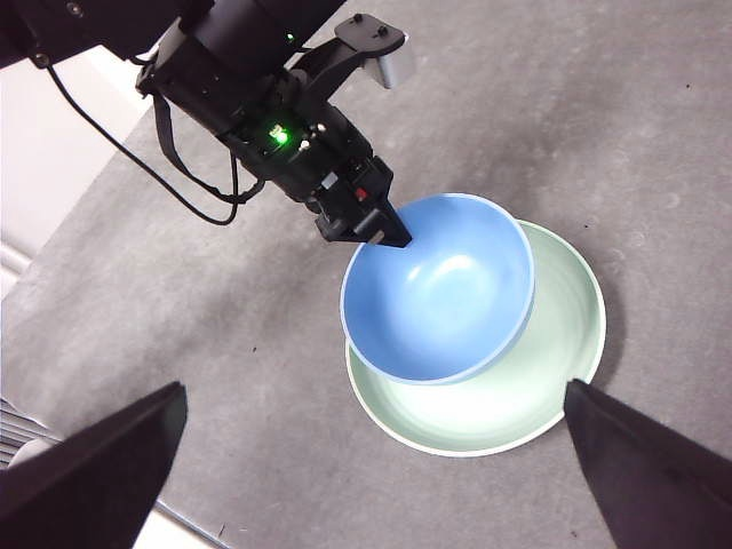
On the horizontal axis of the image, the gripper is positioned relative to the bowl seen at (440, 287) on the left.
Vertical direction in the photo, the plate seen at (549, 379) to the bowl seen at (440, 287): up.
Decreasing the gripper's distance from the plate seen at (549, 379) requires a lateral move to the right.
